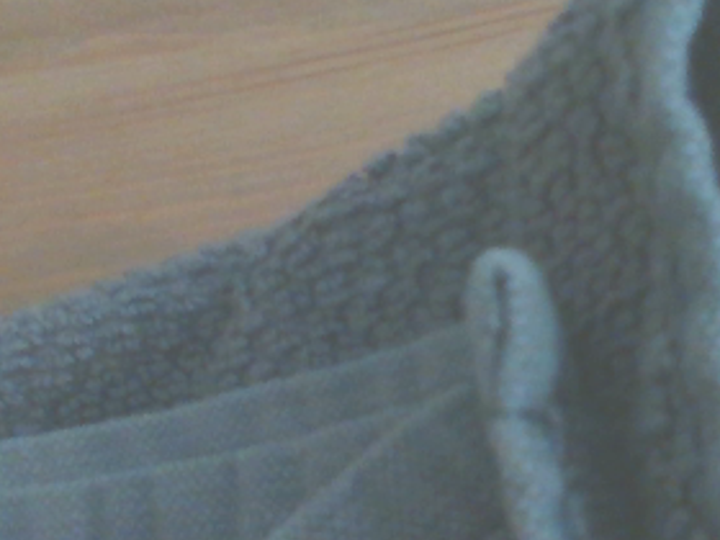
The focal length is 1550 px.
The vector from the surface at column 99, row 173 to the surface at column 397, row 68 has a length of 0.051m.
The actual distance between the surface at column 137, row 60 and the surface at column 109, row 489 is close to 0.076m.
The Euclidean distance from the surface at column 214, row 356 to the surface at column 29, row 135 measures 0.053m.
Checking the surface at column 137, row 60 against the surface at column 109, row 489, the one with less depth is the surface at column 109, row 489.
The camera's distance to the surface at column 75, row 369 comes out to 0.231m.
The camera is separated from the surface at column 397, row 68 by 0.257m.
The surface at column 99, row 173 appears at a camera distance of 0.252m.
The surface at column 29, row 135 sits 0.255m from the camera.
